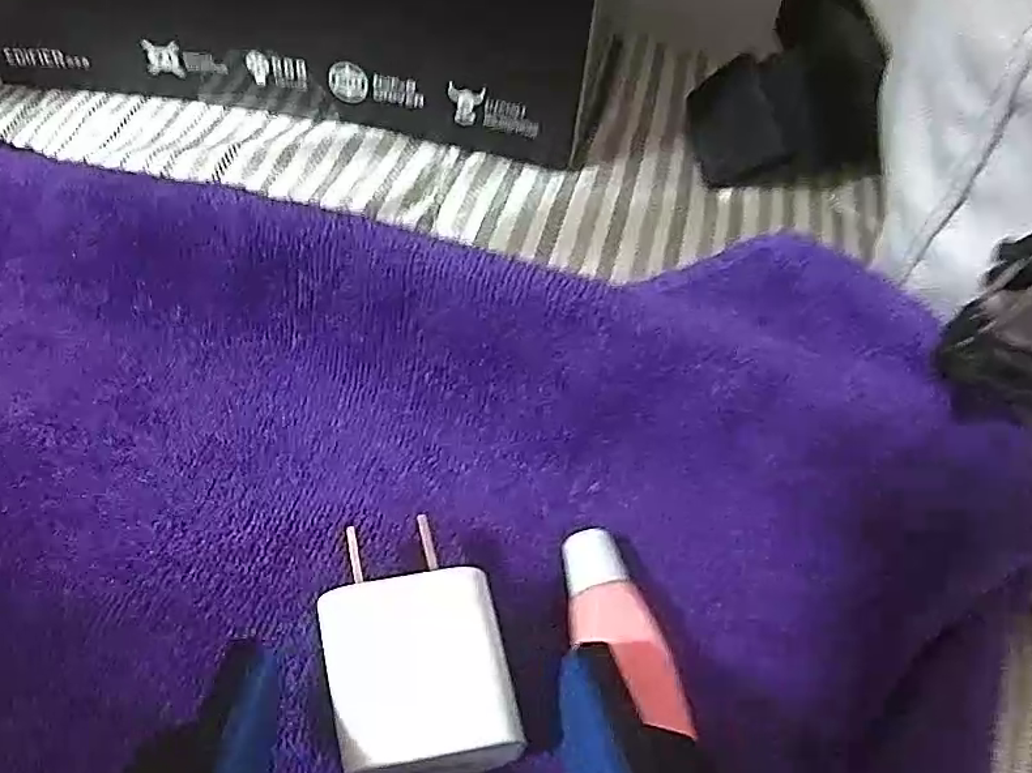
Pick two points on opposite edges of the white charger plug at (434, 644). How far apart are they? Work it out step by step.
Actual size ~ 2.6 cm
Edges: (325, 665), (499, 633)
Size in pixels = sqrt((499 - 325)**2 + (665 - 633)**2) = 177 px
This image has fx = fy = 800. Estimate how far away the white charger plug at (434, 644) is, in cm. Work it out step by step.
Depth = focal length * actual size / size in pixels = 800 * 2.6 / 177 = 11.8 cm
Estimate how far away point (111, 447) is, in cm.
16.2
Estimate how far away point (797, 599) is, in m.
0.14
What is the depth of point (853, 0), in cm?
18.7
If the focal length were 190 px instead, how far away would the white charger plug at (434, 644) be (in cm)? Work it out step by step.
Depth = focal length * actual size / size in pixels = 190 * 2.6 / 177 = 2.8 cm
